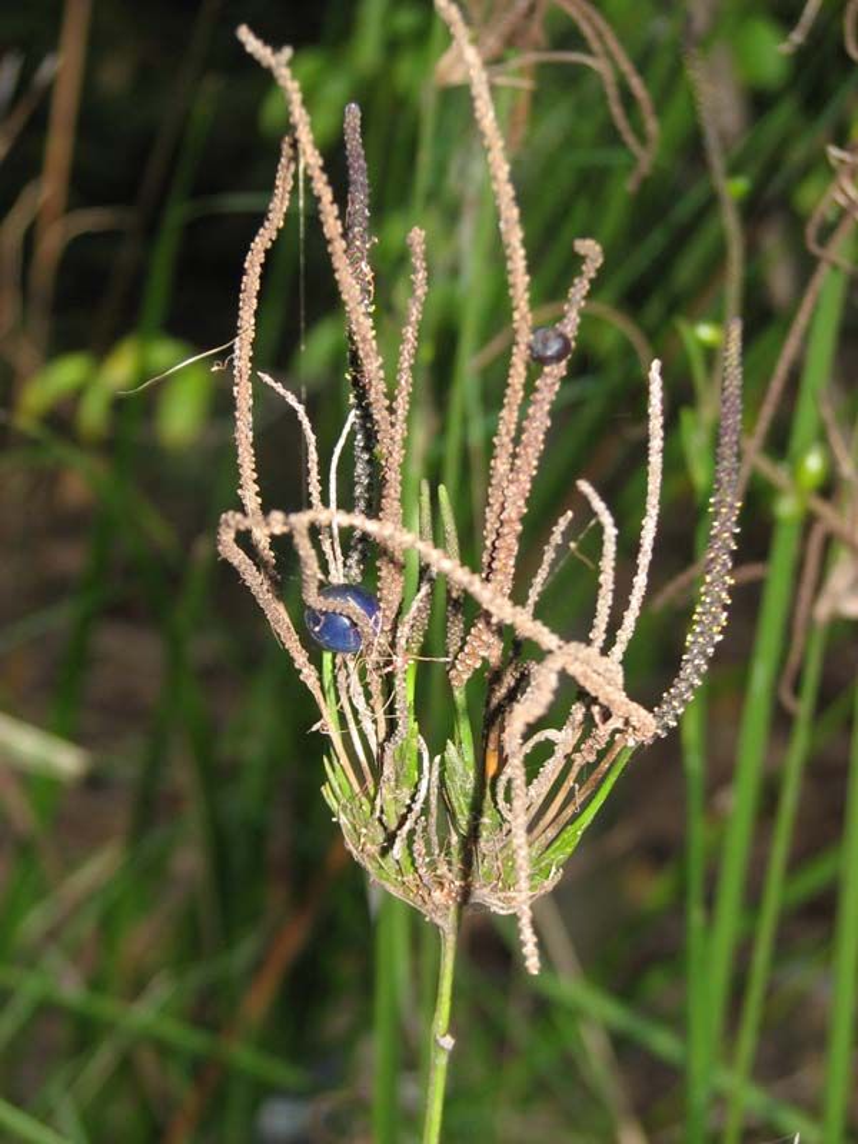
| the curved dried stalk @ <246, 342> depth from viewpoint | 7.4 in |
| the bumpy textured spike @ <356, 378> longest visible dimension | 1.8 in |
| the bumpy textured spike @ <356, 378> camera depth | 7.8 in |
